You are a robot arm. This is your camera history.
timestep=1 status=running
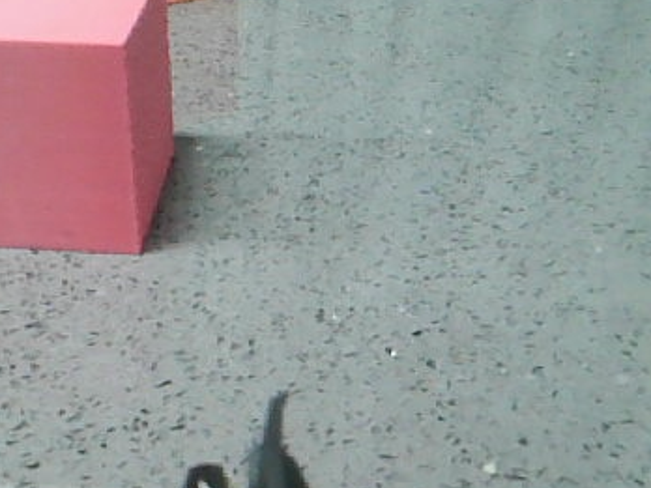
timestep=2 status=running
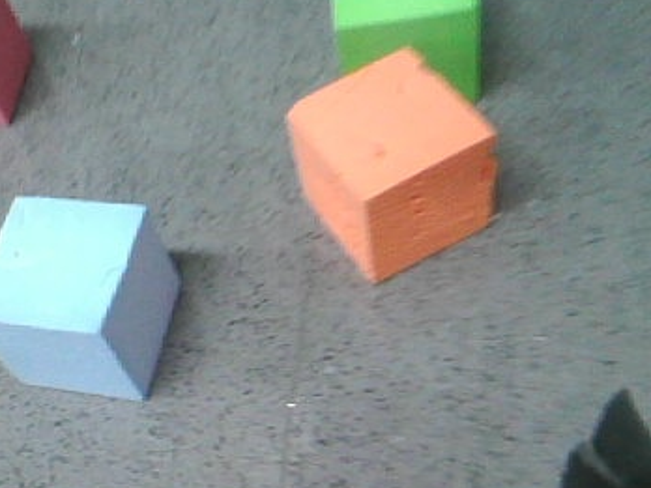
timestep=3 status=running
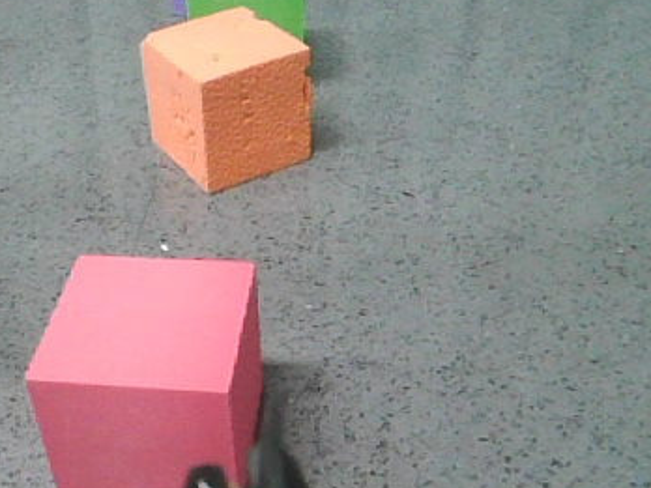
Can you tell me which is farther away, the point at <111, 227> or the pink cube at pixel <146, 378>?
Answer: The point at <111, 227>
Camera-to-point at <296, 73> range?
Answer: Roughly 17.2 inches
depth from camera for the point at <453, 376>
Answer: Roughly 13.7 inches
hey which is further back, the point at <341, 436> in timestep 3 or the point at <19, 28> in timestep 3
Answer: The point at <19, 28> in timestep 3
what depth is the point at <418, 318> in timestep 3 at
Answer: Roughly 14.7 inches
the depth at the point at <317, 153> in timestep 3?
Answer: Roughly 18.7 inches
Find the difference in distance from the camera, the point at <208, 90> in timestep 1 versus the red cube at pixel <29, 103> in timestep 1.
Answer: Roughly 4.5 inches
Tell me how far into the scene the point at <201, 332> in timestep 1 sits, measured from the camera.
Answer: Roughly 8.7 inches
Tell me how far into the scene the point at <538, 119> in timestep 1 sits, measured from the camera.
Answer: Roughly 12.9 inches
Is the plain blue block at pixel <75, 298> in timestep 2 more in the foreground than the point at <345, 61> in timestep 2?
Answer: Yes
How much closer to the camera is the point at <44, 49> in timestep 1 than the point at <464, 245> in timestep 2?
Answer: 7.6 inches
